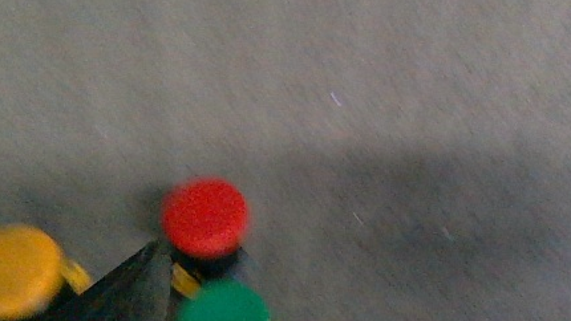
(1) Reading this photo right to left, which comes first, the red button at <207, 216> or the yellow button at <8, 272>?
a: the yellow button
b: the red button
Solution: b
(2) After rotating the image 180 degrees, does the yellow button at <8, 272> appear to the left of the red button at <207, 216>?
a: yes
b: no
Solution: b
